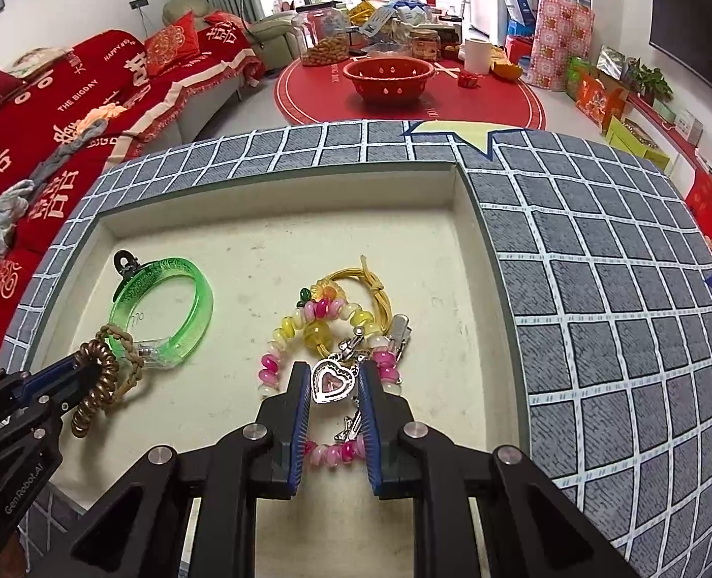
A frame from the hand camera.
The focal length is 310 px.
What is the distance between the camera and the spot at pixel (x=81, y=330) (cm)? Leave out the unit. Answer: 17.2
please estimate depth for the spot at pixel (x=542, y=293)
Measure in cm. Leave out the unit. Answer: 15.8
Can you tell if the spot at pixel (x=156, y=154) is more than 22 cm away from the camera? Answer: yes
